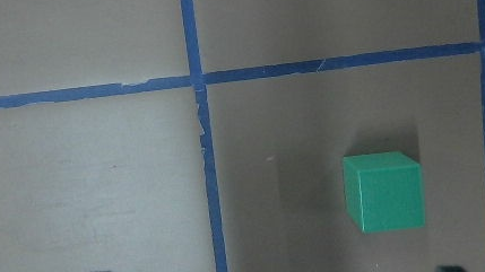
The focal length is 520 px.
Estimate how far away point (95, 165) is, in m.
0.438
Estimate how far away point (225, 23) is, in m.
0.429
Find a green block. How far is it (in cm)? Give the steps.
Pixel: (382, 182)
Edges: (345, 195), (421, 188)
Apparent size = √((421 − 345)² + (195 − 188)²) = 76 px
Physical size ≈ 6.1 cm
Depth = focal length × physical size / apparent size = 520 × 6.1 / 76 = 41.7 cm
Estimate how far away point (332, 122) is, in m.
0.440
